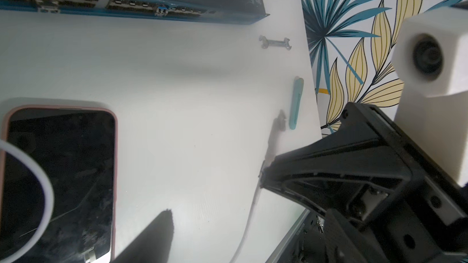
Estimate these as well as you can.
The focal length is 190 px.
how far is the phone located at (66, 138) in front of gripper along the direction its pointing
7.7 cm
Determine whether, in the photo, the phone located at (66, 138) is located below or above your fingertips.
above
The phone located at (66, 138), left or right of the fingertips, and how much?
left: 15.9 cm
